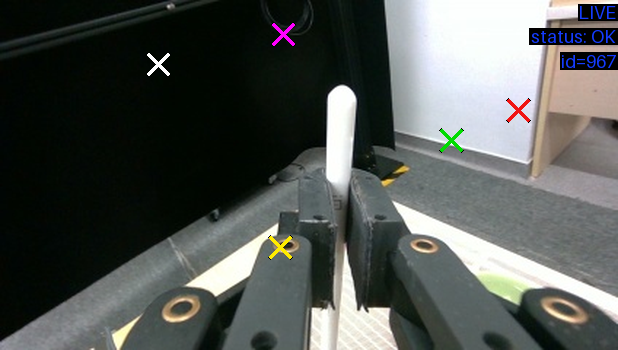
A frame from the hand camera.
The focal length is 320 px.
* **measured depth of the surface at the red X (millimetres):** 1317
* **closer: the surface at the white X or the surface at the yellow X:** surface at the yellow X
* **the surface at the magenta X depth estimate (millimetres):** 1464
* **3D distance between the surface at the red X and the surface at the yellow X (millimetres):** 1555
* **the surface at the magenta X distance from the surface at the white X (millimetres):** 579
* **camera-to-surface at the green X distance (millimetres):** 1654
